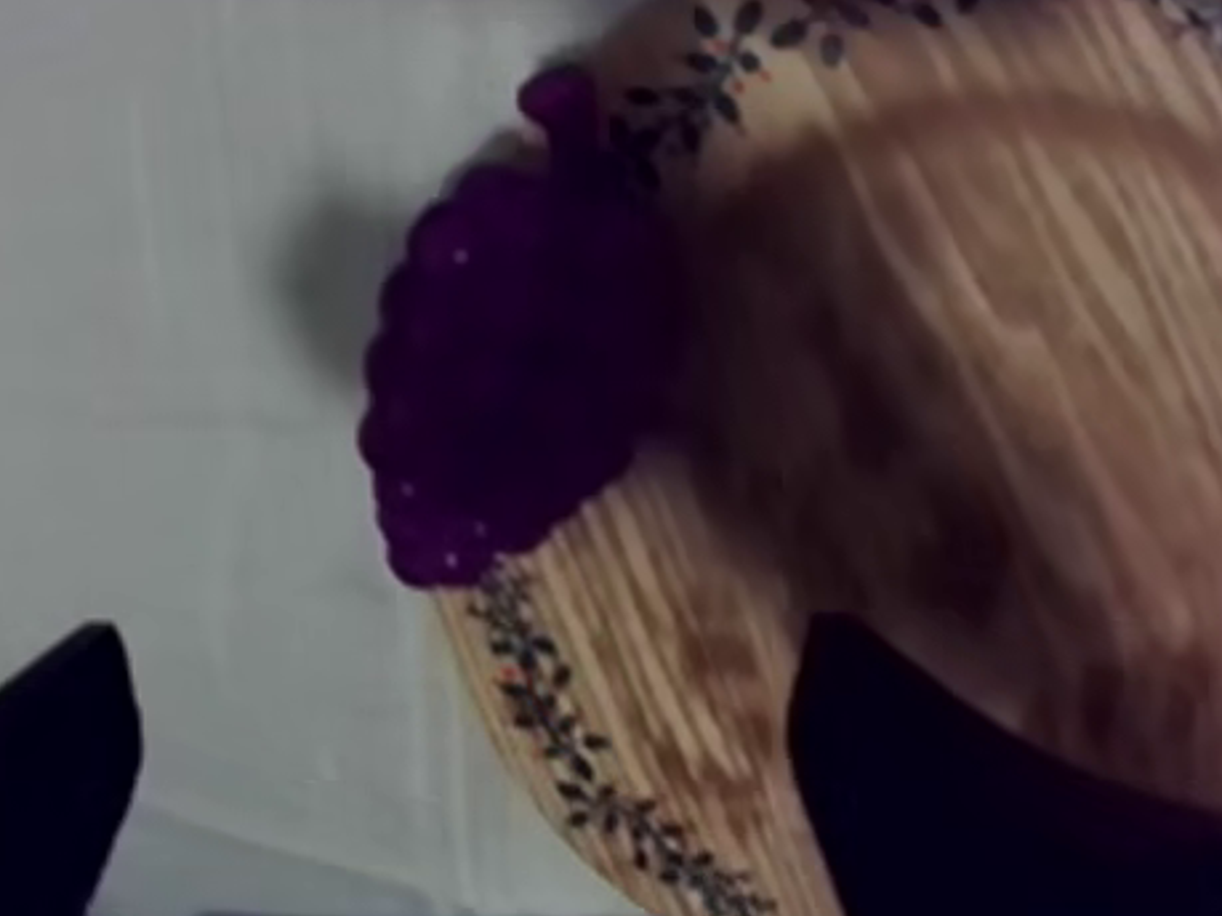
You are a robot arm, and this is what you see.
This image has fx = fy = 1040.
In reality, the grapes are 0.065 m wide.
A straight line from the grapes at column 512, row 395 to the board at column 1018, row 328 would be 0.117 m long.
